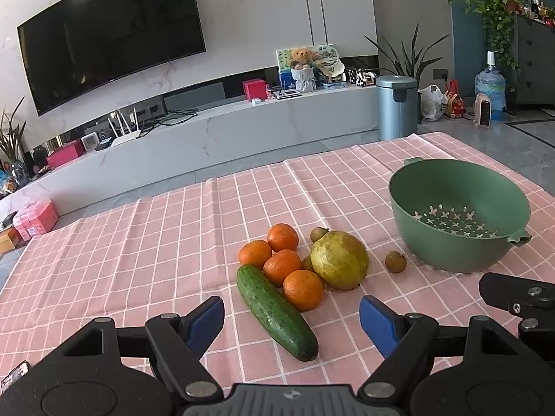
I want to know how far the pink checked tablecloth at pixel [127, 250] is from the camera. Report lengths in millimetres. approximately 471 mm
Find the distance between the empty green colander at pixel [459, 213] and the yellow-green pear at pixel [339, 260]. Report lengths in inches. approximately 9.4 in
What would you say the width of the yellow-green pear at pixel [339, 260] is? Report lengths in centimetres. approximately 6.6 cm
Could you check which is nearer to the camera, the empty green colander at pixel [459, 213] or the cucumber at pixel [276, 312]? the cucumber
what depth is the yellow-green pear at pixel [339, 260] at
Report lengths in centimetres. approximately 31.1 cm
